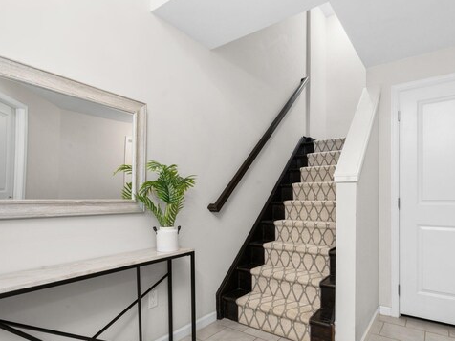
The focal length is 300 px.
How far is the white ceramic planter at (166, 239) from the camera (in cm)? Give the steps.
Endpoints: (167, 227), (167, 253)
Actual span ≈ 16.2 cm
Span in pixels = 253 - 227 = 26 px
Distance = focal length * actual span / span in pixels = 300 * 16.2 / 26 = 186.9 cm
